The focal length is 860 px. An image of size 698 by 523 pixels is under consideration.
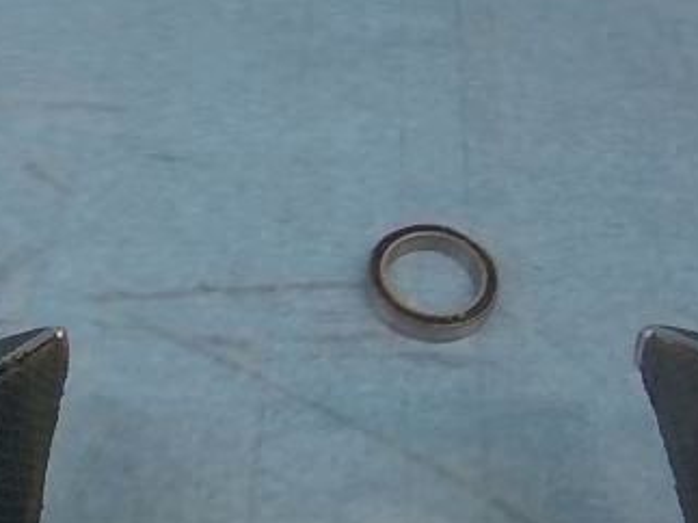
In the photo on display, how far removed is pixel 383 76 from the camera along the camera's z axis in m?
0.200

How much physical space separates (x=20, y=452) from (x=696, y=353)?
0.241 feet

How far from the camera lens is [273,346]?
0.485 ft

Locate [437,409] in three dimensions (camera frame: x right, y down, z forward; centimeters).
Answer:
(1.4, 2.4, 14.4)

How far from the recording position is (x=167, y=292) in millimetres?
152

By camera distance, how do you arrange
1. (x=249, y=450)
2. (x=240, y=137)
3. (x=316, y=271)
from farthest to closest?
(x=240, y=137)
(x=316, y=271)
(x=249, y=450)

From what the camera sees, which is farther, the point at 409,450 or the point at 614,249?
the point at 614,249

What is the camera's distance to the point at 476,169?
0.602ft

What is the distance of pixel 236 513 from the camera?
0.128m

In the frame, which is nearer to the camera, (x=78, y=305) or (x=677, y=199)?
(x=78, y=305)

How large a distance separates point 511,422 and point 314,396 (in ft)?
0.106

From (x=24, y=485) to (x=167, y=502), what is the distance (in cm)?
4.3

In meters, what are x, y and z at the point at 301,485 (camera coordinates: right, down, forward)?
(-0.007, 0.035, 0.132)

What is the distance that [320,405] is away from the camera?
14.2cm

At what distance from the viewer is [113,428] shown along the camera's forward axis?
0.438 feet

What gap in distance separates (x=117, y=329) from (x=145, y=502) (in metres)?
0.032

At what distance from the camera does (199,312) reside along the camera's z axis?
0.493 feet

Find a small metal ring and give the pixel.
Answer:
(433, 284)
